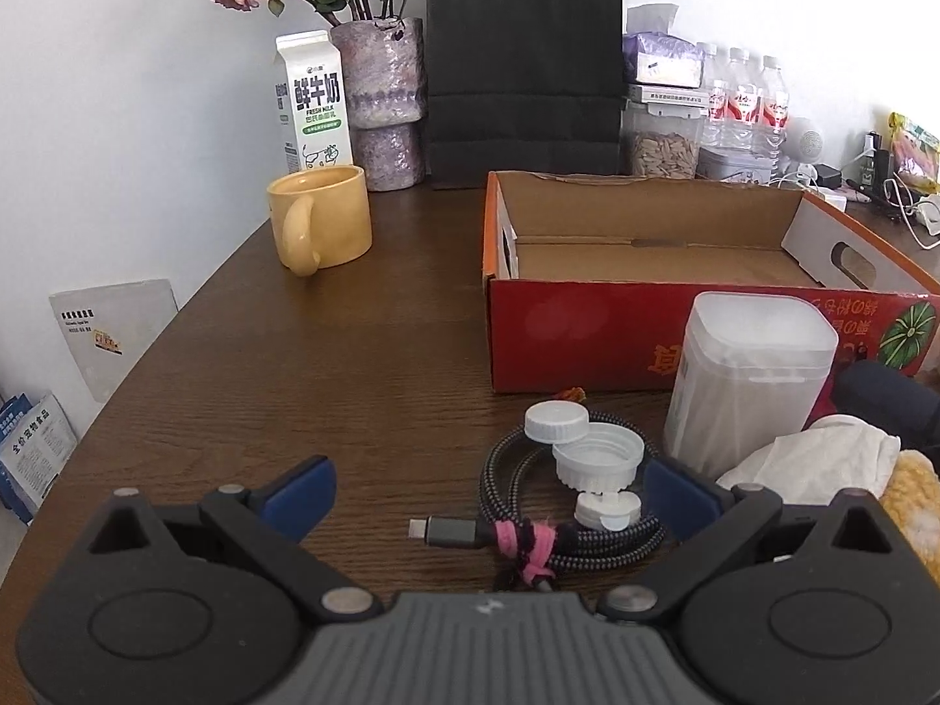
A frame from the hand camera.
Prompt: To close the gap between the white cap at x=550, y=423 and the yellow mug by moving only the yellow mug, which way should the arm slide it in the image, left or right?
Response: Right

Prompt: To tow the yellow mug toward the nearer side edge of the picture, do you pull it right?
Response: No

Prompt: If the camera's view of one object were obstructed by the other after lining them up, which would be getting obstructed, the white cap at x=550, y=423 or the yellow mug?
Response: The yellow mug

